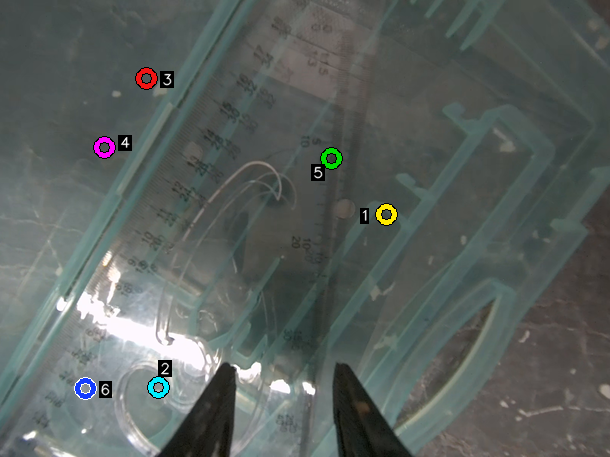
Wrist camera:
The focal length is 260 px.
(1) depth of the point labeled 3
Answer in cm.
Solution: 9.0
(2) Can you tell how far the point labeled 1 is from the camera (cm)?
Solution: 10.7
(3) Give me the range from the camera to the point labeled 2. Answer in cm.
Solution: 10.5
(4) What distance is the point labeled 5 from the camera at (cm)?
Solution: 10.1
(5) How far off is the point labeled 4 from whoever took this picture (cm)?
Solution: 9.1
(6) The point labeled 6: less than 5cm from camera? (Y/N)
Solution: N
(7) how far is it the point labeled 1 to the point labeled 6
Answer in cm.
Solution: 14.3
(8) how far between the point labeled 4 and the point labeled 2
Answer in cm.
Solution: 9.3
